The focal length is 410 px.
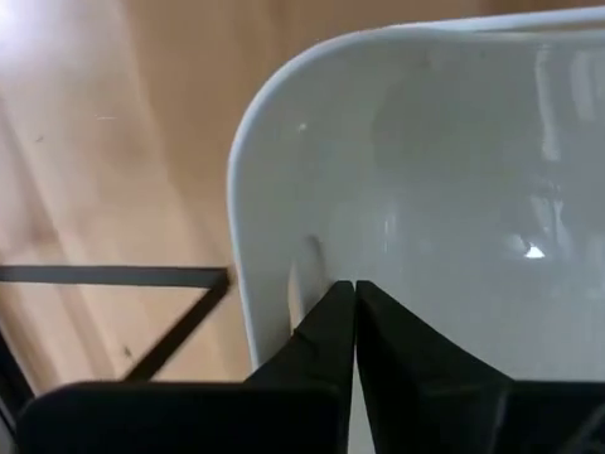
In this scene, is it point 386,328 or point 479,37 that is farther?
point 479,37

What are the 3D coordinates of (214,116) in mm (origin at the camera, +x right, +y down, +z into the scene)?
(-38, -48, 179)

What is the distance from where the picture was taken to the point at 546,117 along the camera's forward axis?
136 millimetres

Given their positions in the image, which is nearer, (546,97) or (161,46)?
(546,97)

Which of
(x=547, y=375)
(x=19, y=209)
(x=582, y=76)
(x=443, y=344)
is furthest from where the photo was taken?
(x=19, y=209)

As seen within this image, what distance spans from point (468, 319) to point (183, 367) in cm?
17.3

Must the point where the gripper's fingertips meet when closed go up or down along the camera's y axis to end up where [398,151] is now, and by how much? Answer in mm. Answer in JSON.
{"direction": "up", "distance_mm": 49}

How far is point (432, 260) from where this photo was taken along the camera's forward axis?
16.5cm

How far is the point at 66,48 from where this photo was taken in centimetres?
19.0

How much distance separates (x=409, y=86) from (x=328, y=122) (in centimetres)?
3.3

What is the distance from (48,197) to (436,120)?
0.209 metres

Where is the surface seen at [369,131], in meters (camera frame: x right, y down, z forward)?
(0.026, -0.036, 0.155)

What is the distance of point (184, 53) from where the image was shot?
172mm

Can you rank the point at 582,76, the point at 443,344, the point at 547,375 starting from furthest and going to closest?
the point at 547,375 → the point at 582,76 → the point at 443,344

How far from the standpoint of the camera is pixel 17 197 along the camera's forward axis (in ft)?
0.789

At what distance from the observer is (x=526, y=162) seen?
143 millimetres

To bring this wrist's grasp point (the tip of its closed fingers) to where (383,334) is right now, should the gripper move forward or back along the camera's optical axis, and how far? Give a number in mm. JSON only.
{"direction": "back", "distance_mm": 35}

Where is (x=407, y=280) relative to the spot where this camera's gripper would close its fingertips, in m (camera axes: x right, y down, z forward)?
(0.029, 0.003, 0.062)

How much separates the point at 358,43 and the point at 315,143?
0.040 m

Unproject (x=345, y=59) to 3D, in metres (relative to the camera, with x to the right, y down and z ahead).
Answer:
(0.016, -0.060, 0.148)

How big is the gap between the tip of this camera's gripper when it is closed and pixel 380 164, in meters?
0.069

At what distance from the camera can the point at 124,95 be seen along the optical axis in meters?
0.190

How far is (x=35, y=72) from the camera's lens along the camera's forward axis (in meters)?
0.201

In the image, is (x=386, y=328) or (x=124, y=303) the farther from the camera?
(x=124, y=303)

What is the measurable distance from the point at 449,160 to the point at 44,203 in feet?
0.712

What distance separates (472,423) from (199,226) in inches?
7.03

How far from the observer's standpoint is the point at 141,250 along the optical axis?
0.225 m
